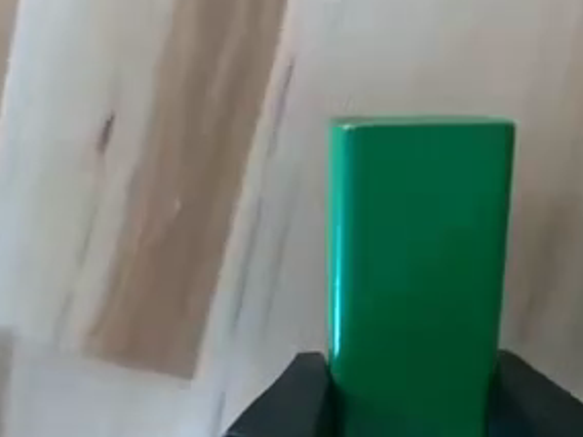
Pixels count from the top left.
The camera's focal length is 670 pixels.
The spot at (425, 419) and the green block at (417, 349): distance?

My estimate is 0.4 inches.

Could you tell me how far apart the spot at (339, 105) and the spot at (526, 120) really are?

I get 1.3 inches.

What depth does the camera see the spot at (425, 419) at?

It's roughly 3.5 inches from the lens.

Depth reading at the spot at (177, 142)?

Close to 4.9 inches.

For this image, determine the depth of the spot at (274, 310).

About 5.0 inches.

